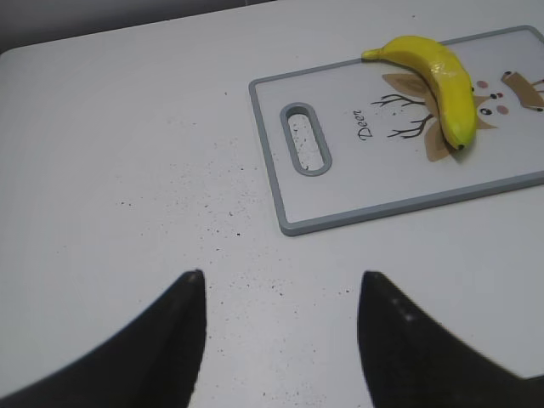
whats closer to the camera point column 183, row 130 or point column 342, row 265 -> point column 342, row 265
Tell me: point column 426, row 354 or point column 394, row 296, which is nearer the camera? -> point column 426, row 354
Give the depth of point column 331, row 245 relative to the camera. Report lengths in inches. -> ~14.6 inches
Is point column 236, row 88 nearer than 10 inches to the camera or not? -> no
